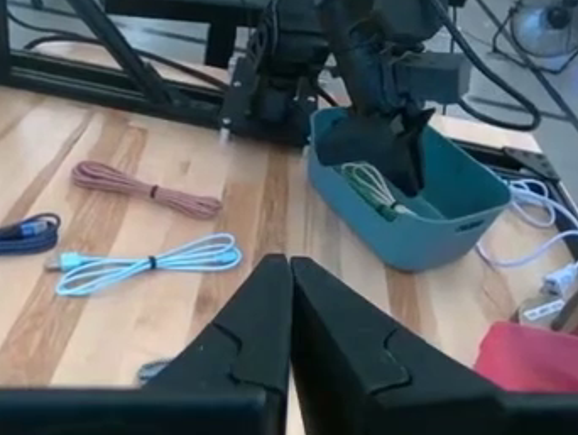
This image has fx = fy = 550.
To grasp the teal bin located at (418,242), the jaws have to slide right.
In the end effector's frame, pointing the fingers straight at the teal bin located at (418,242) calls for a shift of 158 millimetres right and 178 millimetres down.
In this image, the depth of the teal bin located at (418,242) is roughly 517 millimetres.
